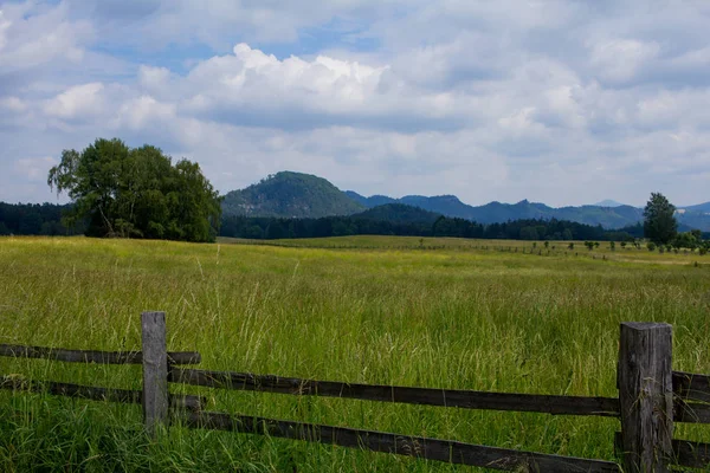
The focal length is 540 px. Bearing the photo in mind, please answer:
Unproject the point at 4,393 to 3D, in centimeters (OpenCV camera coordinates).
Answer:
(-341, 152, 521)

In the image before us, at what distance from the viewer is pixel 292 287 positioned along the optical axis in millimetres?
12086

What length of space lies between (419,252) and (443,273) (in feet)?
111

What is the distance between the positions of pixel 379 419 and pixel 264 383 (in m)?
1.06

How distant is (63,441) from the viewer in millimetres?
4461

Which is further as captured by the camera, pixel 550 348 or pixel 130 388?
pixel 550 348

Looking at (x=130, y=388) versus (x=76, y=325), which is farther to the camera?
(x=76, y=325)

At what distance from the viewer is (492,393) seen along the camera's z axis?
3574 millimetres

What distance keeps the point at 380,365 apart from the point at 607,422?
2.12m

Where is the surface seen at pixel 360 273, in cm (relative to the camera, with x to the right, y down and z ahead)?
(26, 183, 2636)

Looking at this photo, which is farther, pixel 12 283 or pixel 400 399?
pixel 12 283

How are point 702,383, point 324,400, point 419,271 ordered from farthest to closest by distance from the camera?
point 419,271
point 324,400
point 702,383

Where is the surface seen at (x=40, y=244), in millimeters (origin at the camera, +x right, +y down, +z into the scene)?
(-20391, 499, 34812)

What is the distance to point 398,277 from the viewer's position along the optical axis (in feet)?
80.5

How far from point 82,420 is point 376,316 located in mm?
5442

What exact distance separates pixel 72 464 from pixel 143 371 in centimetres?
82

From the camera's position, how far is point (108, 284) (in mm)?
10477

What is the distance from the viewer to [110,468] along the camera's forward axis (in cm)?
417

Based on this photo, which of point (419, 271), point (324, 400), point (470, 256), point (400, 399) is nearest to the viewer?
point (400, 399)

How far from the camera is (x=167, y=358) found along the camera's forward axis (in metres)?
4.50

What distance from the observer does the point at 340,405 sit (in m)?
4.86

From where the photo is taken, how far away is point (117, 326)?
7.07m

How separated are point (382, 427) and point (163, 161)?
74631mm
